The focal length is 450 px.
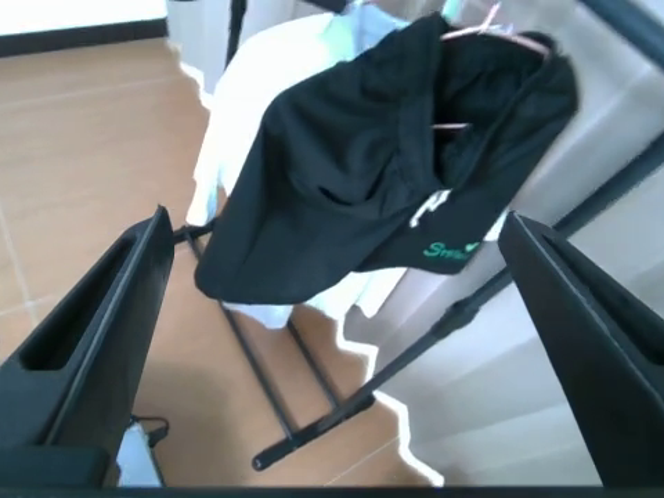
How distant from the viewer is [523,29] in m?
0.58

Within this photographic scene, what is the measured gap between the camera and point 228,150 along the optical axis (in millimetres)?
754

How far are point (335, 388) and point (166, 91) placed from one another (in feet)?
4.50

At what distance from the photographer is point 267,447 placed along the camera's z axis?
1.20 m

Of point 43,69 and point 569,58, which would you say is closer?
point 569,58

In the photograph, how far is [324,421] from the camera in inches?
46.78

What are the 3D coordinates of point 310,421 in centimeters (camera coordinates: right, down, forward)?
(-6.4, 48.8, 126.1)

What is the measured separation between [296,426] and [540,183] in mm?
916

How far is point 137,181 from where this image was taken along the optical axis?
1545 millimetres

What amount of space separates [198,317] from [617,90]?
1.15 meters

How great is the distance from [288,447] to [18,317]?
837 millimetres

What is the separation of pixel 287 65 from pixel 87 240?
106.3 cm

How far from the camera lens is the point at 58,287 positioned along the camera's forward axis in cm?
126.0

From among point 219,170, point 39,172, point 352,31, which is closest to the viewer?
point 352,31

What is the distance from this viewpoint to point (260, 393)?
4.164 feet

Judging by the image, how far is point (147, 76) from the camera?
72.00 inches

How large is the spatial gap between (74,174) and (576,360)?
168.6 centimetres

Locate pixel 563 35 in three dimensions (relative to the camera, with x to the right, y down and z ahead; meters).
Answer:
(0.282, -0.262, 0.561)

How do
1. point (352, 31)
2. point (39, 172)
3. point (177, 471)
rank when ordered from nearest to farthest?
1. point (352, 31)
2. point (177, 471)
3. point (39, 172)

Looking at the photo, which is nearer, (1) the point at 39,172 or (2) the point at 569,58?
(2) the point at 569,58

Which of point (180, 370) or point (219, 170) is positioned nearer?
point (219, 170)

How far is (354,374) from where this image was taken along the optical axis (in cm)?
136.5

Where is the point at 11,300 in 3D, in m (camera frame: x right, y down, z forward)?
(-0.915, 0.148, 1.205)
